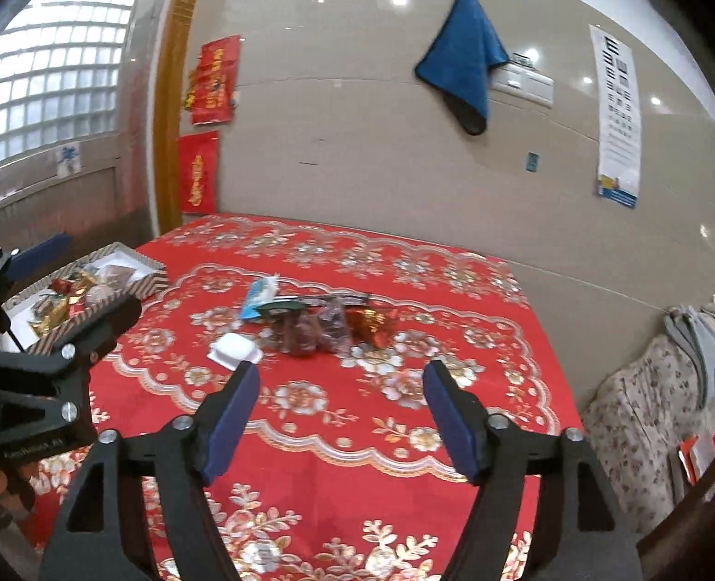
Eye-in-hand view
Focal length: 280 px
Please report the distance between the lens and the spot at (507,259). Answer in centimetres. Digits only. 67.4
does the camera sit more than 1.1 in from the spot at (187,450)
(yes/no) Yes
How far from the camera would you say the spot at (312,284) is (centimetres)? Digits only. 45.0
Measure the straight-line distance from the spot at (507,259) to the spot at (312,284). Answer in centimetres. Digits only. 52.5
